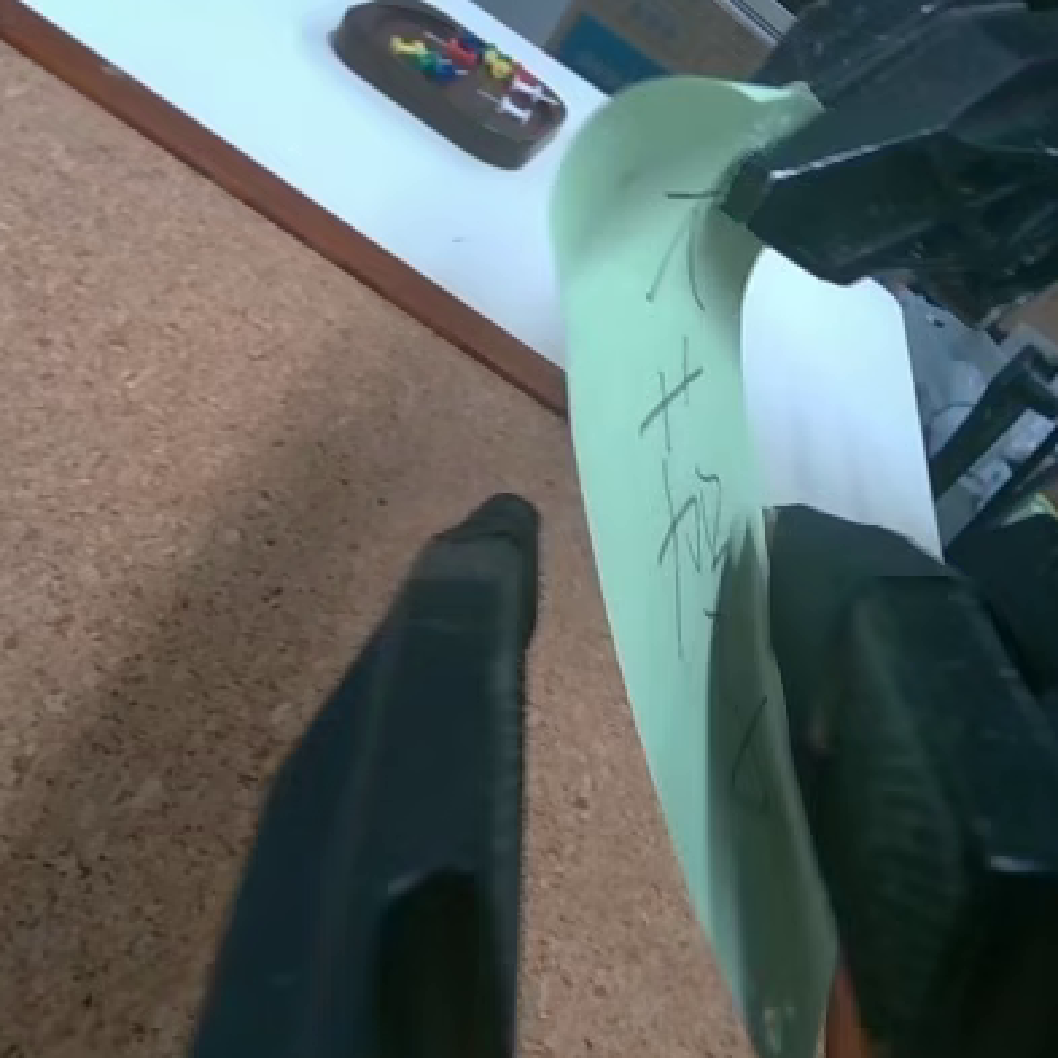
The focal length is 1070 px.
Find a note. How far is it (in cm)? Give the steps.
Pixel: (652, 270)
Opposite edges: (683, 79), (699, 913)
Size in pixels = √((699 − 683)² + (913 − 79)²) = 834 px
True size ≈ 7.0 cm
Distance from the camera = focal length × true size ÷ size in pixels = 1070 × 7.0 ÷ 834 = 9.0 cm
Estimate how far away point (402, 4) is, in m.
0.47
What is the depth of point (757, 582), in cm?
9.6
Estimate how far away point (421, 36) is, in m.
0.45
